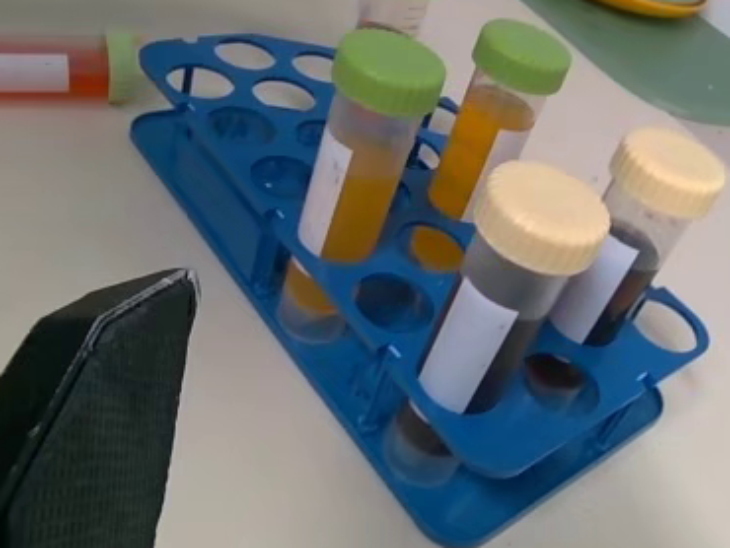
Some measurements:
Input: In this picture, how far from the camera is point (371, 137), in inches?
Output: approximately 9.2 inches
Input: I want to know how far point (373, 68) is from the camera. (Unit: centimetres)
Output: approximately 22.1 centimetres
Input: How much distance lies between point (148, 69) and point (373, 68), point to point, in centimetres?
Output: approximately 14.2 centimetres
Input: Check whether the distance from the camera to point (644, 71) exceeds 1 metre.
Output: no
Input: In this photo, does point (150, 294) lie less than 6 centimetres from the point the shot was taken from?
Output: no
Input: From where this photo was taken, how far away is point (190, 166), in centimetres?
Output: approximately 34.0 centimetres
